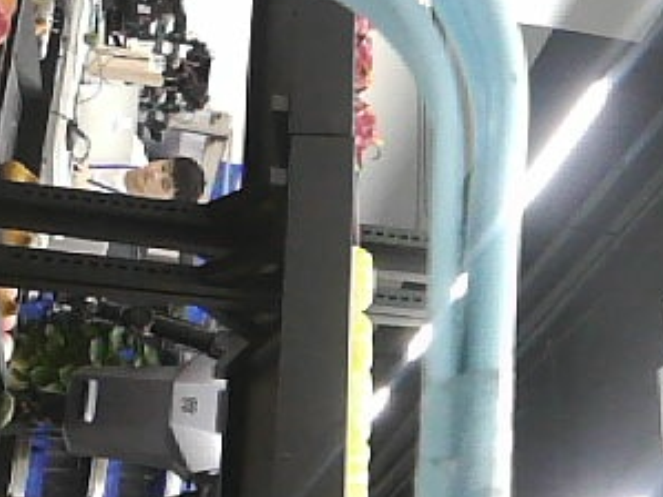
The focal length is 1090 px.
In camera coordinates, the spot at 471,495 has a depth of 0.10 metres.
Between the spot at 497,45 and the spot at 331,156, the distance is 1.62 metres.
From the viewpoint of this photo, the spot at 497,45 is 0.11 metres away.
